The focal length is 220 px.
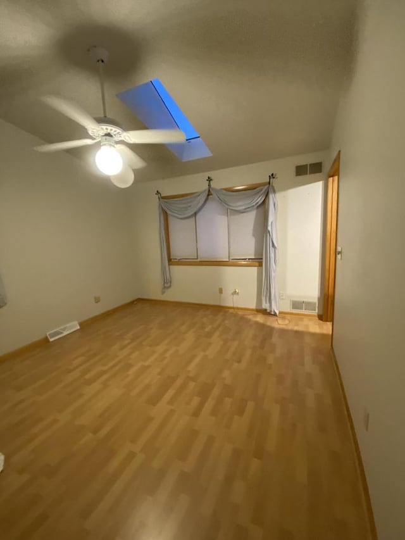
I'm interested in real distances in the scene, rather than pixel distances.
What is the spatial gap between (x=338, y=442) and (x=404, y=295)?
1145mm

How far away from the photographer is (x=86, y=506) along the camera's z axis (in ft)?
3.54

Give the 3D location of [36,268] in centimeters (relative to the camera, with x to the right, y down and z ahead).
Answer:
(-214, -2, 279)

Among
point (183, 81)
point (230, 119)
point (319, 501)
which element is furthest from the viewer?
point (230, 119)

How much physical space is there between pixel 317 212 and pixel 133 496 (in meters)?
3.24

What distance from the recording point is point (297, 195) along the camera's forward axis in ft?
9.75

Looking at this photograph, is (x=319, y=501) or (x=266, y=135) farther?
(x=266, y=135)

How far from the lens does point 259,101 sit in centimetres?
204

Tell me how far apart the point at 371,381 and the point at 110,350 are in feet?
8.17

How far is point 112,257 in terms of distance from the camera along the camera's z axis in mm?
3869

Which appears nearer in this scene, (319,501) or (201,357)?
(319,501)

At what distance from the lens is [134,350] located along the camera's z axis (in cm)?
255

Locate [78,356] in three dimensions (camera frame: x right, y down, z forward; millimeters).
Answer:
(-1437, 995, 2508)

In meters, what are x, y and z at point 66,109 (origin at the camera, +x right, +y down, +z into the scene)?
(-0.88, -1.03, 1.39)

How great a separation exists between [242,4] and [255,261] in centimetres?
261

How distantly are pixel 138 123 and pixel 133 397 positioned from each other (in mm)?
2869

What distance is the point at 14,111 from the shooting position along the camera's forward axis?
2350 mm

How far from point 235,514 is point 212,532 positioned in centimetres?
12

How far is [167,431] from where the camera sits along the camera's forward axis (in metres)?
1.47

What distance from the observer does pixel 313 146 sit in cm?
270

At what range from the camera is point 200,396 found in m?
1.76

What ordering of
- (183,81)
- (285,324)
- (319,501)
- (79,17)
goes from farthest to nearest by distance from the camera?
(285,324), (183,81), (79,17), (319,501)

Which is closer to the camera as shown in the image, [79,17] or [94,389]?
[79,17]
